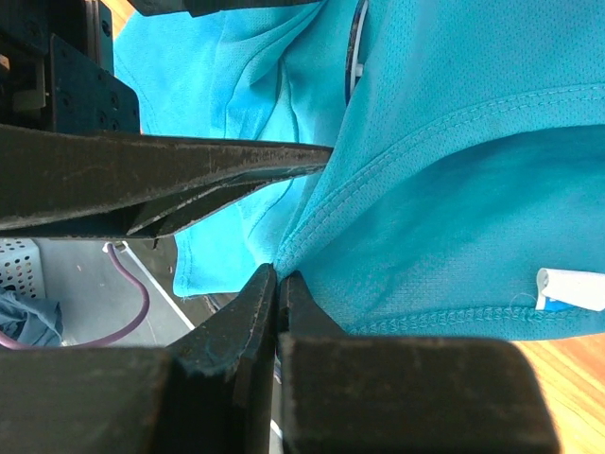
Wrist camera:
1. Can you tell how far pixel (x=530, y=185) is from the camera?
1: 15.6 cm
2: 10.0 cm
1
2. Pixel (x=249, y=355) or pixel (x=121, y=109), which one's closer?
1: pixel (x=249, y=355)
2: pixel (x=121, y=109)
1
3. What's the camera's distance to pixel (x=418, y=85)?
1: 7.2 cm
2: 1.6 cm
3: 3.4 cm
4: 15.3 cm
4
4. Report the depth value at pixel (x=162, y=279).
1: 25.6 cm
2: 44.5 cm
2
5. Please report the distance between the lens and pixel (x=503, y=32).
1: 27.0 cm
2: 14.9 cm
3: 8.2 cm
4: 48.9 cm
2
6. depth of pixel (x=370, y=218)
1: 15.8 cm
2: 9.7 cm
1
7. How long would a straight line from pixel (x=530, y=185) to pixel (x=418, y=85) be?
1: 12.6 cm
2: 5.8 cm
2
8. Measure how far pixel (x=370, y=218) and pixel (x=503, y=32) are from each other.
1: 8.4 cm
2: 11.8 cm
1
